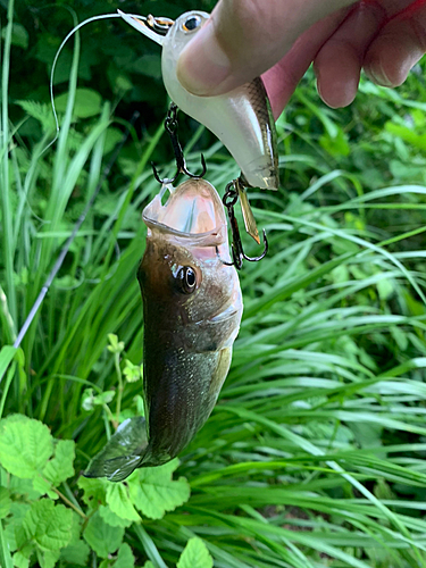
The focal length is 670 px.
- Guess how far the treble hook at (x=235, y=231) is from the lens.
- 9.6 inches
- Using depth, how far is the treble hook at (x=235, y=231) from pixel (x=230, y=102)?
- 1.8 inches
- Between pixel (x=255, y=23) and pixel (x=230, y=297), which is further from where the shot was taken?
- pixel (x=230, y=297)
